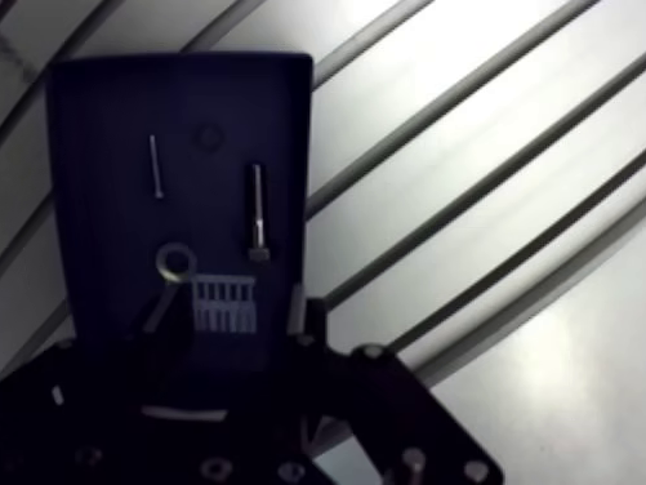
Operator: Find which of the point at 350,449 and the point at 635,227 lies farther from the camera.
Robot: The point at 350,449.
Operator: Could you estimate how far the point at 75,32 is from the camera? Roughly is fine.
Robot: About 9 inches.
Operator: How far is it from the point at 422,115 over to the point at 418,30? Roughly is fine.
Robot: About 2 inches.
